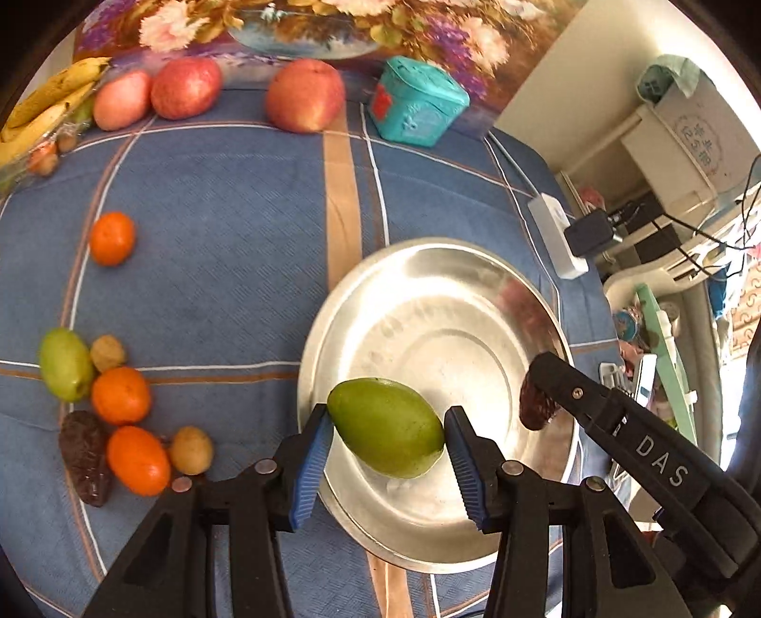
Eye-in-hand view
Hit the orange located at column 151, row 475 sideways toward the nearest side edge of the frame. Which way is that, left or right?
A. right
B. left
B

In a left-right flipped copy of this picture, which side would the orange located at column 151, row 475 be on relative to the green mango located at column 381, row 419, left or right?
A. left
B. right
B

